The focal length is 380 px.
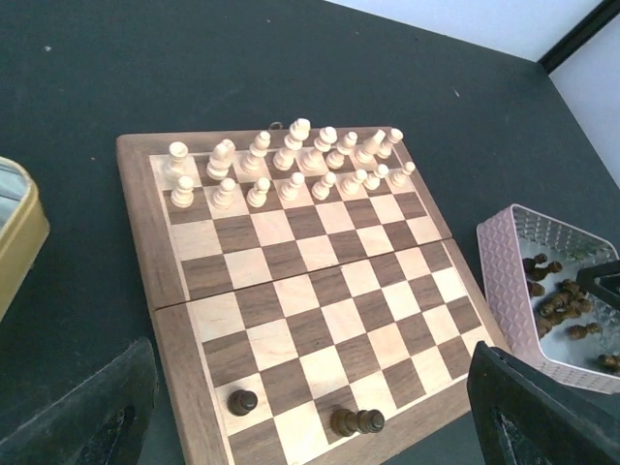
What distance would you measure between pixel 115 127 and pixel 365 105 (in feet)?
0.940

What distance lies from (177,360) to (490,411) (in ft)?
0.657

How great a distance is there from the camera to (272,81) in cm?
42.4

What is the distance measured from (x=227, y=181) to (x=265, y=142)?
0.150 ft

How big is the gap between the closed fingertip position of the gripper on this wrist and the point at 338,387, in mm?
190

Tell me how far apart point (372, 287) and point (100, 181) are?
234 millimetres

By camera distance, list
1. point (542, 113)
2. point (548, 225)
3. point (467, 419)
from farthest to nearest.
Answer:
1. point (542, 113)
2. point (548, 225)
3. point (467, 419)

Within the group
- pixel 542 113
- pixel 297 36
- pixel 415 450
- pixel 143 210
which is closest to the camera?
pixel 143 210

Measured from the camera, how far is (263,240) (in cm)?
29.8

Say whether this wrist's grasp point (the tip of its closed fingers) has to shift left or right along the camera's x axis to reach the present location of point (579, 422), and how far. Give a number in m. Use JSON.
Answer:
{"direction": "right", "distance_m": 0.040}

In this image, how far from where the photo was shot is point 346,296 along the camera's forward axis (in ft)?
1.001

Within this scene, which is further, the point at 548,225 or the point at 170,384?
the point at 548,225

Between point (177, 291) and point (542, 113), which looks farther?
point (542, 113)

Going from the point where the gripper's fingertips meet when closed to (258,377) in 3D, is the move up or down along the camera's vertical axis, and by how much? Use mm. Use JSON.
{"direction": "down", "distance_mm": 61}

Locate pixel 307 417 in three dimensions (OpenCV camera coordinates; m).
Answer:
(-0.003, 0.121, 0.252)

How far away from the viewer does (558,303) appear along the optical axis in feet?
1.372

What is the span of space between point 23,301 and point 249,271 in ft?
0.475

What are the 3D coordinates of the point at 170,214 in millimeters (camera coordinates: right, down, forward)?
(-103, -15, 278)

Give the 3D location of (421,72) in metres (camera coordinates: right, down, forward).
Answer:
(0.165, -0.243, 0.563)

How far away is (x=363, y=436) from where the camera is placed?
26.1cm

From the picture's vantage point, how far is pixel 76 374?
0.765 feet

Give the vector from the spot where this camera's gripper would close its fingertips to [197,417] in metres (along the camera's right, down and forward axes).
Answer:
(-0.069, 0.076, 0.131)

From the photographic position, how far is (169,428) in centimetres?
24.0

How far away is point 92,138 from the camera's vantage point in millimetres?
308

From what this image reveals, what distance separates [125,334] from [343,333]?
0.154 meters

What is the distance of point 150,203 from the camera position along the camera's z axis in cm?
27.6
